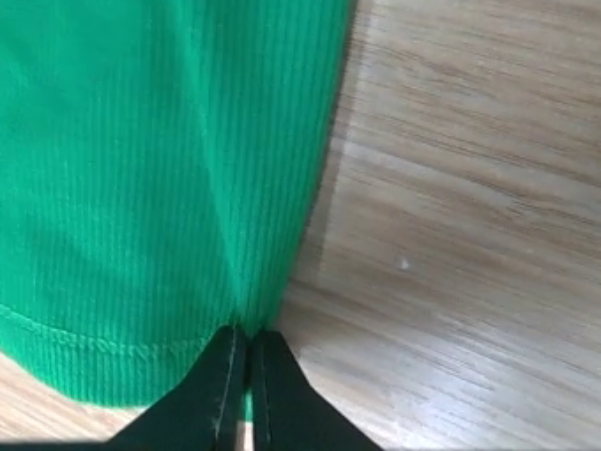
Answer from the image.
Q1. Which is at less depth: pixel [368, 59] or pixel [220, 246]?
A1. Pixel [368, 59]

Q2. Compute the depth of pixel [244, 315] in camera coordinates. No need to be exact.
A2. 135 millimeters

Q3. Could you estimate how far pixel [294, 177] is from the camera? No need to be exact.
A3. 121 millimeters

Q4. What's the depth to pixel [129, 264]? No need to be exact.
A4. 137 millimeters

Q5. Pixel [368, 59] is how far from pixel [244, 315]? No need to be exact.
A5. 55 millimeters

